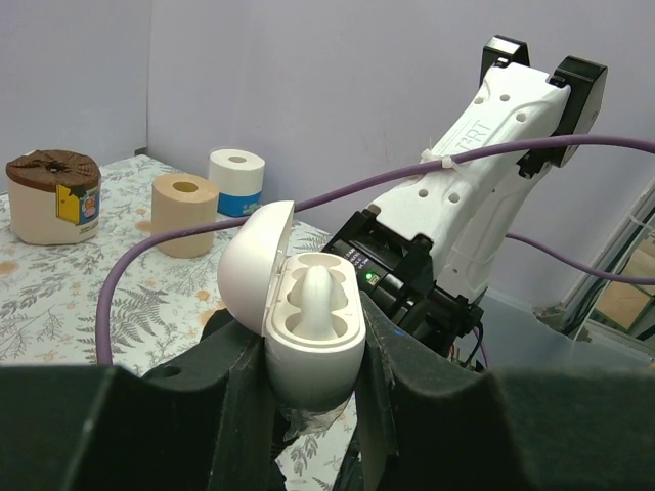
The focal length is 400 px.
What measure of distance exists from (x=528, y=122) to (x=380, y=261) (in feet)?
0.512

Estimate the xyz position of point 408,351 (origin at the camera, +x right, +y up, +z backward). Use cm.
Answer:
(2.0, -2.2, -8.8)

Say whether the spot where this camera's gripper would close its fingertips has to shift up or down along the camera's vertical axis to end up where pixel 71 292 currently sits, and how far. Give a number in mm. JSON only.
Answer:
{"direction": "down", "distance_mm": 41}

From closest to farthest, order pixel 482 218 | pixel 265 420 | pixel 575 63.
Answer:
pixel 265 420 → pixel 575 63 → pixel 482 218

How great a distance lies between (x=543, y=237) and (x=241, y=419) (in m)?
0.831

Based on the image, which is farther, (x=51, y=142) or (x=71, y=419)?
(x=51, y=142)

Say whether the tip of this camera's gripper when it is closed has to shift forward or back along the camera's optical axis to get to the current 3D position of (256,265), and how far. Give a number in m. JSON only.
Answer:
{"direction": "back", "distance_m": 0.056}

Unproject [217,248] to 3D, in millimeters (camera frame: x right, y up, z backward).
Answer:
(-183, 2, -722)

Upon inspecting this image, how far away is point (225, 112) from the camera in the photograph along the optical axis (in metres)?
0.900

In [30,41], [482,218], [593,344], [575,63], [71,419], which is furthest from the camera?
[593,344]

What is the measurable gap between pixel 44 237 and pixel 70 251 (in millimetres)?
39

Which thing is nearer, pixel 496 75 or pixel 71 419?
pixel 71 419

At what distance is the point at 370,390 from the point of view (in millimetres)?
88

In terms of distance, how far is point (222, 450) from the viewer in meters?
0.062

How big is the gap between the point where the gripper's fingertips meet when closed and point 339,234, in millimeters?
147

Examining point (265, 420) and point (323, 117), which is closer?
point (265, 420)

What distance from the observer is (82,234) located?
24.76 inches

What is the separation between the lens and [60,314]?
51.0cm

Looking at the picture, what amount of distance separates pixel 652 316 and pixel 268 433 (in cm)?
107.3

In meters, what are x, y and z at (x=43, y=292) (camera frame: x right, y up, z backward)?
(-0.372, -0.058, -0.534)

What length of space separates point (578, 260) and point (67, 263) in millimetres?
889

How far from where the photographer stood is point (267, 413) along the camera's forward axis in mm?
110

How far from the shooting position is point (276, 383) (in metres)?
0.094

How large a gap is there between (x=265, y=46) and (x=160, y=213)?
41.7 cm

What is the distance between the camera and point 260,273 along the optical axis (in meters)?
0.092

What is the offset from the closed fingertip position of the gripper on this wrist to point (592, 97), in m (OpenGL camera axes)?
(0.219, 0.139, -0.167)

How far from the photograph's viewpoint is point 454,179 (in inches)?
11.40
